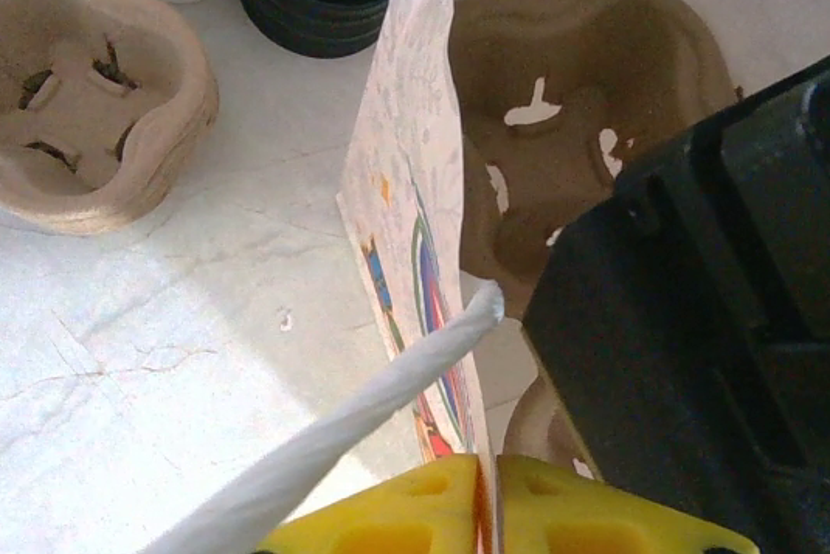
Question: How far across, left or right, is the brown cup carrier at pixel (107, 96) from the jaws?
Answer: That's 7.0in to the left.

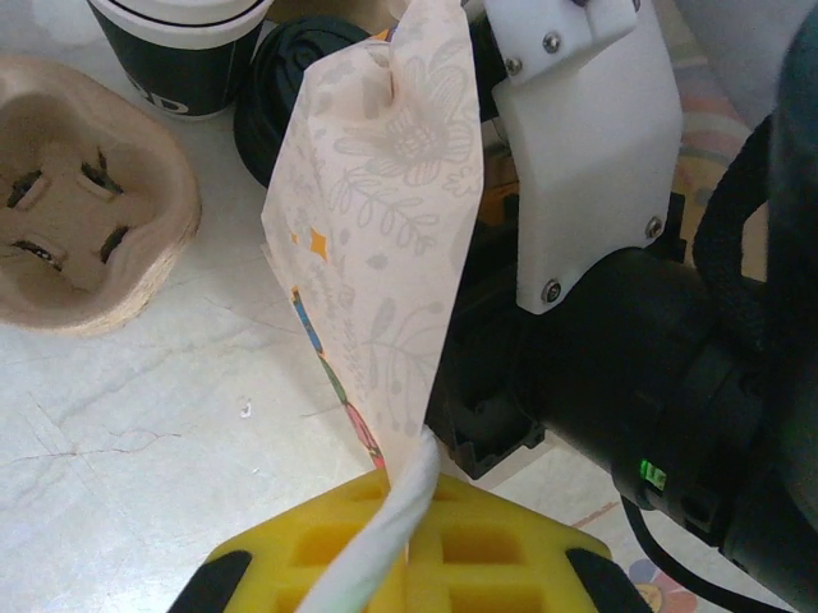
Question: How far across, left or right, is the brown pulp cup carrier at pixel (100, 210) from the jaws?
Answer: That's 6.0in to the left.

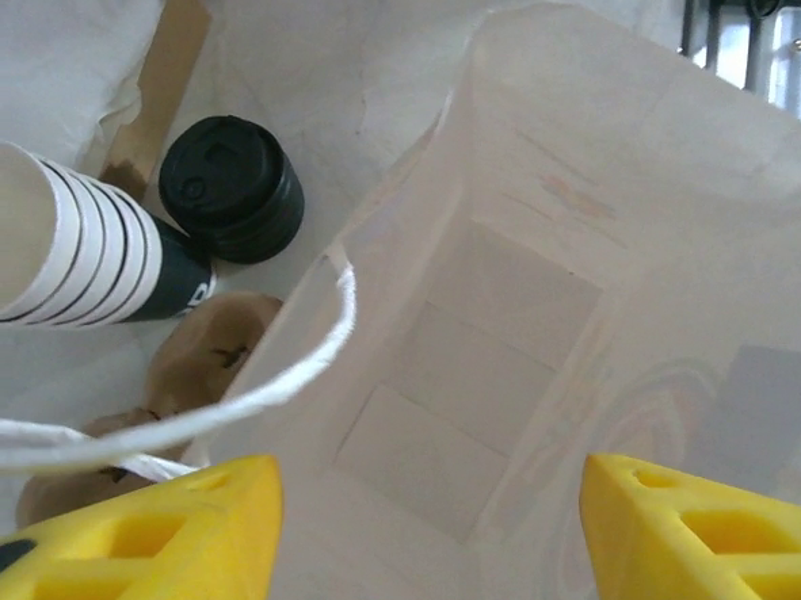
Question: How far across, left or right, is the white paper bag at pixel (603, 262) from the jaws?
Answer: That's 5.0in to the right.

